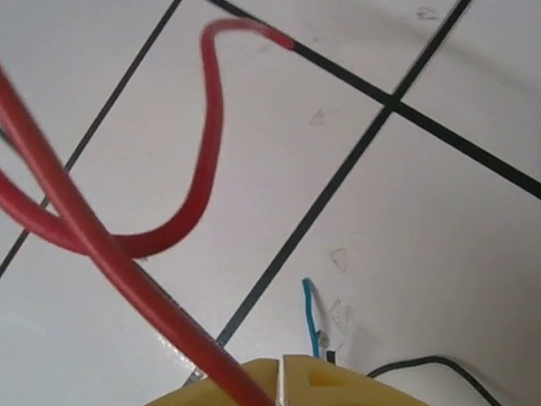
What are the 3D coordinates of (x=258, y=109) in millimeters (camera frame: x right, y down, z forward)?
(-4, -33, 182)

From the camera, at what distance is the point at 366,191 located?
16.3cm

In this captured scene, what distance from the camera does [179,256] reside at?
18.5 centimetres

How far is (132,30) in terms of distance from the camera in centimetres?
21.1

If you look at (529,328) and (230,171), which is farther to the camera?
(230,171)

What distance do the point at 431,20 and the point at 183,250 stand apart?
0.376 feet

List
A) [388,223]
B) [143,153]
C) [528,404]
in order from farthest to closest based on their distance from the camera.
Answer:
[143,153]
[388,223]
[528,404]

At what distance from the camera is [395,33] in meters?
0.167

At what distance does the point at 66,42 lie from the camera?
22.5cm

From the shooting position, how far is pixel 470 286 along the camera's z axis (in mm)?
146

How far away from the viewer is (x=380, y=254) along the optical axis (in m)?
0.158

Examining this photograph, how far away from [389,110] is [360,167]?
0.021 m

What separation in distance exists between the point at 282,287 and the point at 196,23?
107 millimetres

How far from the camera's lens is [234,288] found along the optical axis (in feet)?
0.574

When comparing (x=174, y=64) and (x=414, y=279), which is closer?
(x=414, y=279)

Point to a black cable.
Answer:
(446,361)

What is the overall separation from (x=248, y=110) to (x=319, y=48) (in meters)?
0.033

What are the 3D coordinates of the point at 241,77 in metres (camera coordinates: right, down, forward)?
(-0.010, -0.046, 0.187)
